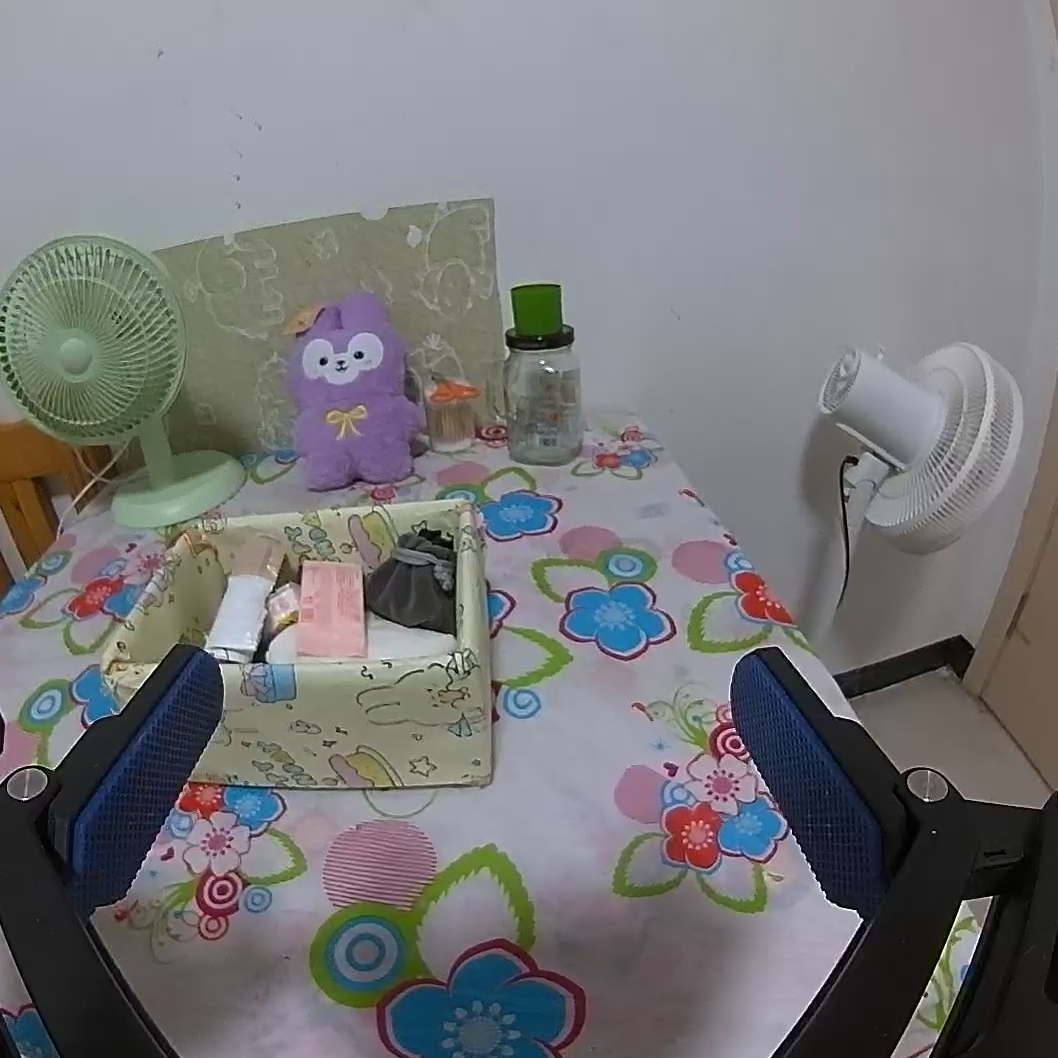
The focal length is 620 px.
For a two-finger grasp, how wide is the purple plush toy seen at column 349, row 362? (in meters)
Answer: It's about 0.125 m across.
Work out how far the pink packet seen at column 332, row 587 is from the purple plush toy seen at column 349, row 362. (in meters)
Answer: 0.341 m or so.
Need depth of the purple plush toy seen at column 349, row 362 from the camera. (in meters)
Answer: Around 0.646 m.
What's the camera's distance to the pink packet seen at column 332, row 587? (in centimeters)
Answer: 36.6 cm.
